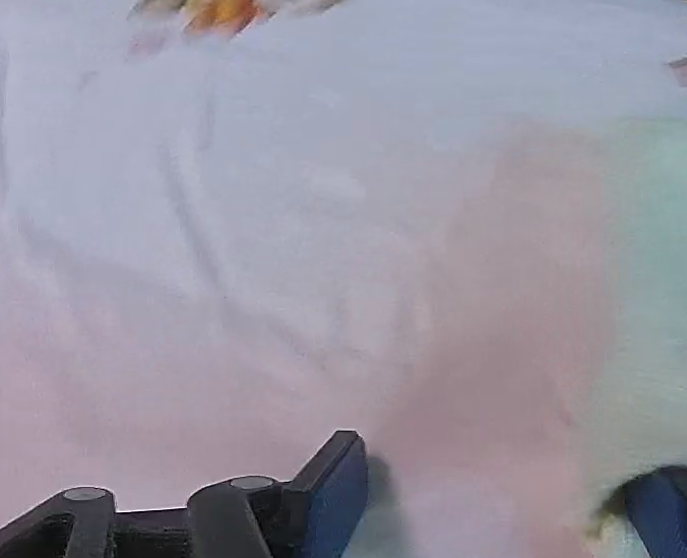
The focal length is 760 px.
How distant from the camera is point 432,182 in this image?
233 millimetres

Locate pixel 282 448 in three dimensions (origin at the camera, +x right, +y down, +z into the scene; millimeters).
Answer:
(-14, 37, 163)

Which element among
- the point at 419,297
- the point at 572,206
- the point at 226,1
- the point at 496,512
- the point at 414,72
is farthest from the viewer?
the point at 226,1

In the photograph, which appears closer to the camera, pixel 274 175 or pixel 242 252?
pixel 242 252

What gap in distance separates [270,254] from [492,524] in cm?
9.9

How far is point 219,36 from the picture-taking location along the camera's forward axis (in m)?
0.316

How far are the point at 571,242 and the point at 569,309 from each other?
0.027m

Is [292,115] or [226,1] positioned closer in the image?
[292,115]

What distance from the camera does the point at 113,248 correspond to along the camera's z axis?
0.215 metres

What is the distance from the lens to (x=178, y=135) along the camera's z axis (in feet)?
0.847

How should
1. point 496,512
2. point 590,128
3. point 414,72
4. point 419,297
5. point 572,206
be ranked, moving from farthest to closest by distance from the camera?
point 414,72 > point 590,128 > point 572,206 > point 419,297 > point 496,512

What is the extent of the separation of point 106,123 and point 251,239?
0.301 feet

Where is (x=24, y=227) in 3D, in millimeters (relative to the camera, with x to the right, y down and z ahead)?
(-101, -16, 223)

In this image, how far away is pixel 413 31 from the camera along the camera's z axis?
31.6 centimetres

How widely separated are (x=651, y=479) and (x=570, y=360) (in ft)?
0.199

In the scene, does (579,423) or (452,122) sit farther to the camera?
(452,122)

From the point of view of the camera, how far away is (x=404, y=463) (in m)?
0.159

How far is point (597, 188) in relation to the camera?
229mm

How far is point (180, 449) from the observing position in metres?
0.163

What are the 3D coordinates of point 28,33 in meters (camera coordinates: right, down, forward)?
(-0.155, -0.114, 0.329)

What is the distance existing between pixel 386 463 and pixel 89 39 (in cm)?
25.2

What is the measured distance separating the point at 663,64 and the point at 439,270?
0.169 m

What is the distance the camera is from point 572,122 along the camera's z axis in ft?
0.849
